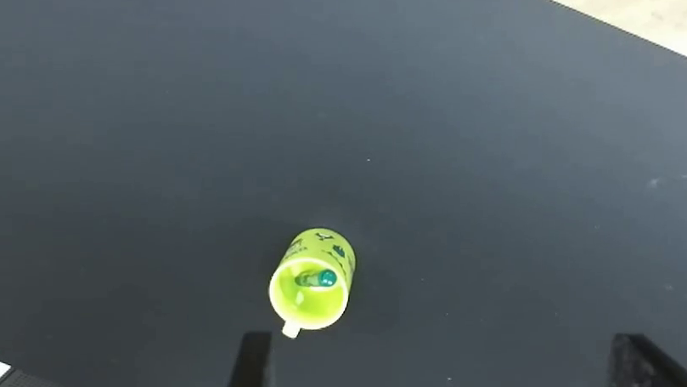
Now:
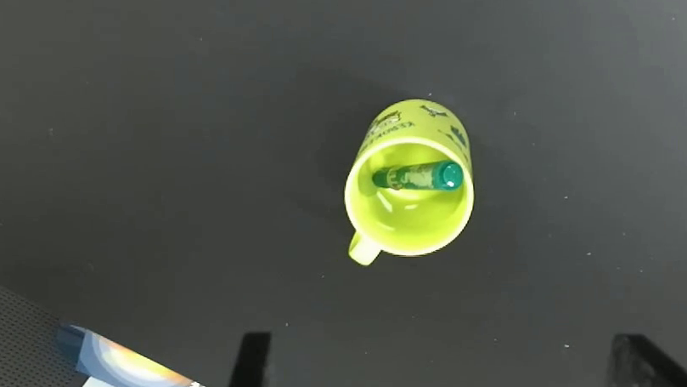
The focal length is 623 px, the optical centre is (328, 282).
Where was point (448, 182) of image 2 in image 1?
[328, 282]
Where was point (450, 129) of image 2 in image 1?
[332, 248]
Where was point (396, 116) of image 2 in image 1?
[299, 242]
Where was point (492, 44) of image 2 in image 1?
[354, 192]
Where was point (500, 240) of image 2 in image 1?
[388, 311]
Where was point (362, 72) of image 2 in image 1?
[278, 215]
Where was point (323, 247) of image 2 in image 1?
[272, 329]
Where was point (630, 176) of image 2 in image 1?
[459, 261]
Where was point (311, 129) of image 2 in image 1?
[252, 253]
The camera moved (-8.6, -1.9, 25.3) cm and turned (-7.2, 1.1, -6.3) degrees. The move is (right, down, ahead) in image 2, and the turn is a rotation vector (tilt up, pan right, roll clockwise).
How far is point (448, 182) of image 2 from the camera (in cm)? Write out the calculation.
In image 1: (328, 282)
Lens distortion: small
With the camera's turn undone = (328, 282) rotated by (7.2, -1.1, 6.3) degrees = (320, 203)
Shift in x = 320 - 448 = -128 px
Pixels from centre = 320 - 328 = -8 px
Depth = (focal length · move right - pixels from centre · move ahead) / shift = (623 · (-8.6) - (-8) · 25.3) / (-128) = (-5357.8 - (-202.4)) / (-128) = -5155.4 / (-128) = 40.3 cm
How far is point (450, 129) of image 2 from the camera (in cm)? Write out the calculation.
In image 1: (332, 248)
Lens distortion: small
With the camera's turn undone = (332, 248) rotated by (7.2, -1.1, 6.3) degrees = (328, 169)
Shift in x = 328 - 450 = -122 px
Pixels from centre = 328 - 328 = 0 px
Depth = (focal length · move right - pixels from centre · move ahead) / shift = (623 · (-8.6) - 0 · 25.3) / (-122) = (-5357.8 - 0) / (-122) = -5357.8 / (-122) = 43.9 cm
